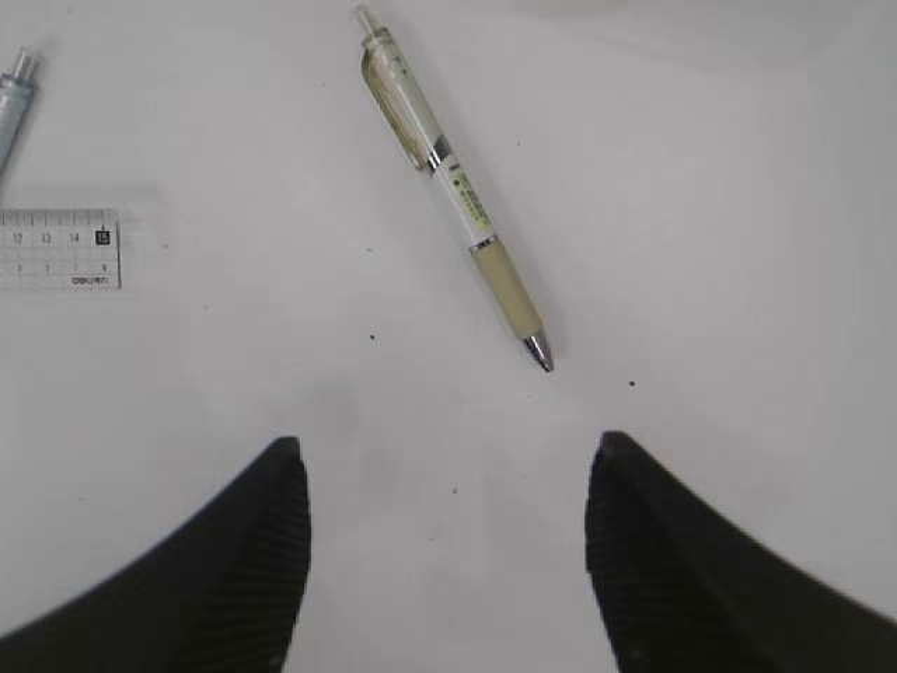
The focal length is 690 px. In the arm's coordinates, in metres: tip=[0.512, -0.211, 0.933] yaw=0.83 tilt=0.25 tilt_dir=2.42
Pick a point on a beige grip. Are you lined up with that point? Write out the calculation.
Beige grip: pixel (494, 260)
Going straight down, the gripper lands at: (439, 311)
Offset right in the picture ≈ 0.019 m
Offset up in the picture ≈ 0.020 m
Picture right, in the arm's axes = (cos(yaw), sin(yaw)) = (cos(0.83), sin(0.83)) = (0.675, 0.738)
Picture up, in the arm's axes = (-sin(yaw), cos(yaw)) = (-0.738, 0.675)
Move = offset right * picture right + offset up * picture up = 0.019 * (0.675, 0.738) + 0.020 * (-0.738, 0.675) = (-0.002, 0.028) m
New position = tip + move = (0.512, -0.211) + (-0.002, 0.028) = (0.510, -0.183) m
Distance to move = sqrt((-0.002)^2 + 0.028^2) = 0.028 m
Lined up (within 0.02 m)? 0.028 >= 0.02, so no
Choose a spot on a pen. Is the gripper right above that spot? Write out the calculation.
Pen: pixel (390, 80)
Going straight down, the gripper lands at: (439, 311)
Offset right in the picture ≈ -0.017 m
Offset up in the picture ≈ 0.084 m
Picture right, in the arm's axes = (cos(yaw), sin(yaw)) = (cos(0.83), sin(0.83)) = (0.675, 0.738)
Picture up, in the arm's axes = (-sin(yaw), cos(yaw)) = (-0.738, 0.675)
Move = offset right * picture right + offset up * picture up = -0.017 * (0.675, 0.738) + 0.084 * (-0.738, 0.675) = (-0.073, 0.044) m
New position = tip + move = (0.512, -0.211) + (-0.073, 0.044) = (0.439, -0.167) m
Distance to move = sqrt((-0.073)^2 + 0.044^2) = 0.085 m
Lined up (within 0.02 m)? 0.085 >= 0.02, so no
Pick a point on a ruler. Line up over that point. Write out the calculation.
Ruler: pixel (51, 248)
Going straight down, the gripper lands at: (439, 311)
Offset right in the picture ≈ -0.145 m
Offset up in the picture ≈ 0.023 m
Picture right, in the arm's axes = (cos(yaw), sin(yaw)) = (cos(0.83), sin(0.83)) = (0.675, 0.738)
Picture up, in the arm's axes = (-sin(yaw), cos(yaw)) = (-0.738, 0.675)
Move = offset right * picture right + offset up * picture up = -0.145 * (0.675, 0.738) + 0.023 * (-0.738, 0.675) = (-0.115, -0.091) m
New position = tip + move = (0.512, -0.211) + (-0.115, -0.091) = (0.397, -0.302) m
Distance to move = sqrt((-0.115)^2 + (-0.091)^2) = 0.147 m
Already lined up (within 0.02 m)? 0.147 >= 0.02, so no
